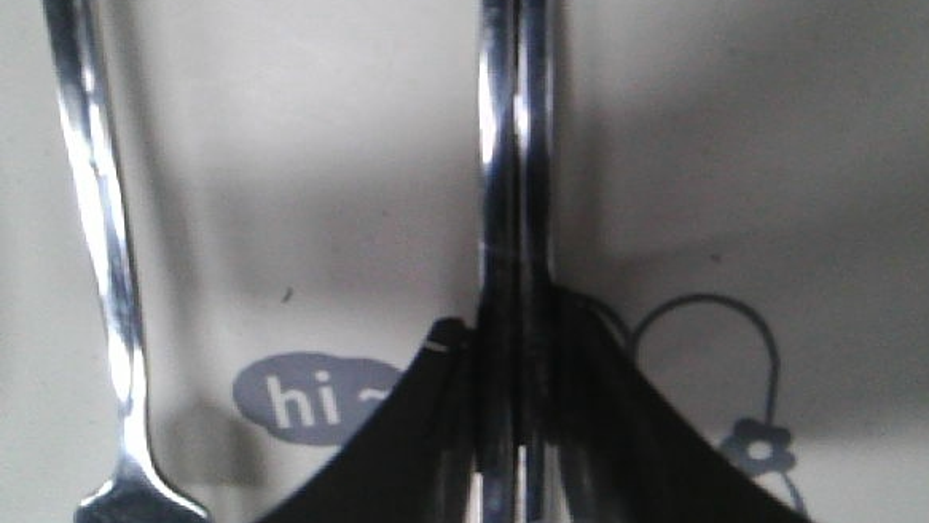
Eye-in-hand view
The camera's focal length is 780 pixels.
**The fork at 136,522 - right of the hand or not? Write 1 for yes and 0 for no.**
0

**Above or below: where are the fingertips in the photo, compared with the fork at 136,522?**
above

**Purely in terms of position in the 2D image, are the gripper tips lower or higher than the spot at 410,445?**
higher

